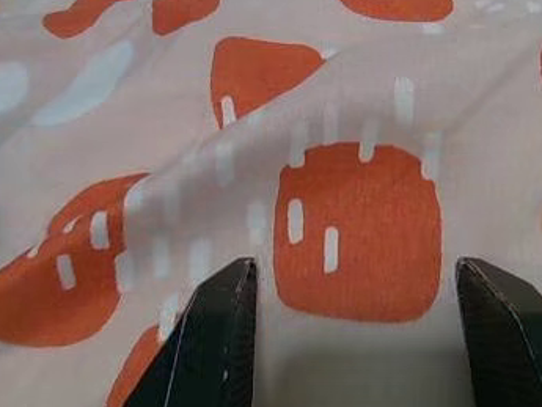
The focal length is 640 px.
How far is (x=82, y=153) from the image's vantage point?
0.140 m

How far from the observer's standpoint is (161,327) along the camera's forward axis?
0.119 meters

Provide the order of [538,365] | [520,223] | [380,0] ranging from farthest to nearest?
[380,0] > [520,223] > [538,365]

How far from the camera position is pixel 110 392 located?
11.6 centimetres

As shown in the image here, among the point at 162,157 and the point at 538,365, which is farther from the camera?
the point at 162,157

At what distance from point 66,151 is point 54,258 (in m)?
0.030

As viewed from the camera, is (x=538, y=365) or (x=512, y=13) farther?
(x=512, y=13)

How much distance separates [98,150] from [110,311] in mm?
37

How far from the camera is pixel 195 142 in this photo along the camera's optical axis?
0.130 meters

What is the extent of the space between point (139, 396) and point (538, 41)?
0.315ft

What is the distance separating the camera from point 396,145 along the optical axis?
0.381ft

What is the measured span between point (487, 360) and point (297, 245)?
38 mm

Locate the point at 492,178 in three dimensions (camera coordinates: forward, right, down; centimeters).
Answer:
(11.4, 4.0, -0.5)

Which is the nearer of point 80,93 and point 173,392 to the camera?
point 173,392

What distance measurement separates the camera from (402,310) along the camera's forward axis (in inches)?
4.21

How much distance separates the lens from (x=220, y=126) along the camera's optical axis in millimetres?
128

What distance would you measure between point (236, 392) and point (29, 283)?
0.179ft

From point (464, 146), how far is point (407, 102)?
0.013 m

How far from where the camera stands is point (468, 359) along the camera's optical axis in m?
0.103

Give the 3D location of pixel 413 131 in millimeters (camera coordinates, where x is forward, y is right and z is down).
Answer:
(117, 27, -13)

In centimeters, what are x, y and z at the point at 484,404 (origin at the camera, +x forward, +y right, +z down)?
(9.4, 3.2, 3.0)

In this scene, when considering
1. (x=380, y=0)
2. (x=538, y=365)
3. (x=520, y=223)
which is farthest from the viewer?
(x=380, y=0)

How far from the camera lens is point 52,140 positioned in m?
0.143
